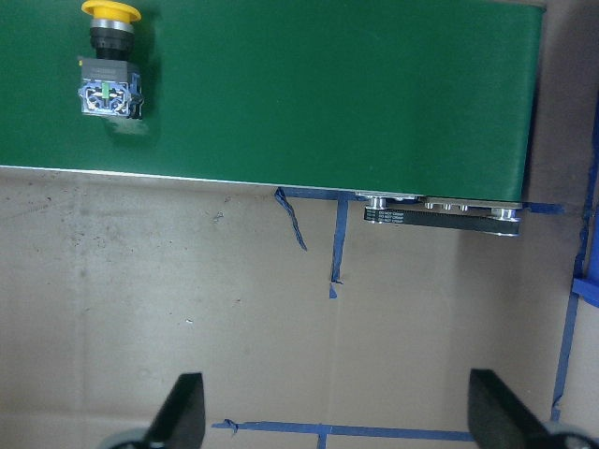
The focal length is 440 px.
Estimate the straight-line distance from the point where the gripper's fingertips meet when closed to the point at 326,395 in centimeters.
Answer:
30.1

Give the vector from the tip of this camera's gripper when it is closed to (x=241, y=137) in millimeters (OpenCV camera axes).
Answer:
(-59, -125, 179)

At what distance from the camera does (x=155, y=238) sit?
41.7 cm

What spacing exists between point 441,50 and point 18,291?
0.439 m

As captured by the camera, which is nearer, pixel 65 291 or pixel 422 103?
pixel 422 103

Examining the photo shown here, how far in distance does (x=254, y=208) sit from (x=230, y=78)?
0.413ft

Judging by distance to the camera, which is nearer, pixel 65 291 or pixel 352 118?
pixel 352 118

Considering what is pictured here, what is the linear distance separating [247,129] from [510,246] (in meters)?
0.276

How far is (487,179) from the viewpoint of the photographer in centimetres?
34.4

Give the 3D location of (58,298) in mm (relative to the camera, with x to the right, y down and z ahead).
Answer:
(-236, 72, 423)

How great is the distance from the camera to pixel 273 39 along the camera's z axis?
1.087ft

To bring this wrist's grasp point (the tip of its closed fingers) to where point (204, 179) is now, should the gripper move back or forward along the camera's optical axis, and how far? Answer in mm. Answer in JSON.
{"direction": "forward", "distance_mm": 183}

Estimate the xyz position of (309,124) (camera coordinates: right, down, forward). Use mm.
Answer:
(6, -78, 339)

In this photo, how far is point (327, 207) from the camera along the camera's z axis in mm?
415

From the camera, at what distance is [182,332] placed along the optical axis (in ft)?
1.406

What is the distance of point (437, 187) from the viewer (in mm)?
344

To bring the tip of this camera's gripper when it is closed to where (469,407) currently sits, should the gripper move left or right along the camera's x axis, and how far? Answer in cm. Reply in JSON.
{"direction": "right", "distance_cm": 4.4}

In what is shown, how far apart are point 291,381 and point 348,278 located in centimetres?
11.9

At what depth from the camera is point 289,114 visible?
13.30 inches

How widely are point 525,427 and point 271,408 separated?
1.201ft

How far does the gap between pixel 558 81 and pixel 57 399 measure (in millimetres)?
576

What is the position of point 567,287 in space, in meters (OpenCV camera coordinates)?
(0.263, 0.062, 0.428)

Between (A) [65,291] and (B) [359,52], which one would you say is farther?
(A) [65,291]

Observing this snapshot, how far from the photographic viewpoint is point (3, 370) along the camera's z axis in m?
0.431

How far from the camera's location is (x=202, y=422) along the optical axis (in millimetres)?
144
